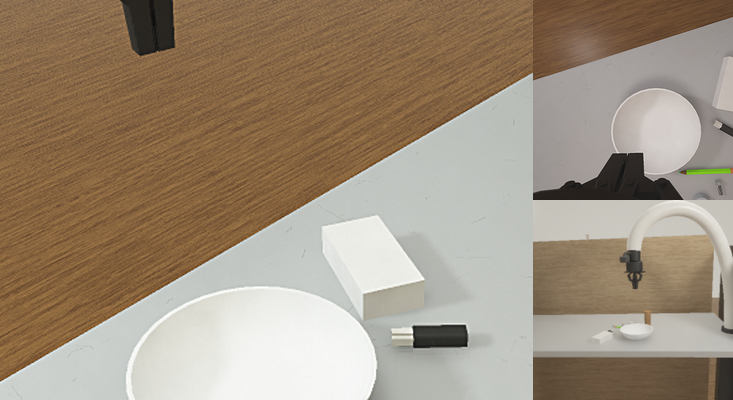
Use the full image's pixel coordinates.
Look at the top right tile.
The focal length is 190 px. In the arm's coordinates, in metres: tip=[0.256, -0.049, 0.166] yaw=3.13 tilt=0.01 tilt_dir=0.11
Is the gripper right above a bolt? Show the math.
Bolt: at (719, 186)
Spot straight below the gripper: (645, 102)
Offset right in the image ≈ 0.146 m
Offset up in the image ≈ -0.176 m
Image right, in the arm's axes = (cos(yaw), sin(yaw)) = (cos(3.13), sin(3.13)) = (-1.000, 0.012)
Image up, in the arm's axes = (-sin(yaw), cos(yaw)) = (-0.012, -1.000)
Move = offset right × image right + offset up × image up = 0.146 × (-1.000, 0.012) + (-0.176) × (-0.012, -1.000) = (-0.144, 0.178) m
Goal = tip + move = (0.256, -0.049) + (-0.144, 0.178) = (0.112, 0.129) m
Distance to move = √((-0.144)² + 0.178²) = 0.229 m
Lined up (within 0.02 m)? 0.229 ≥ 0.02, so no
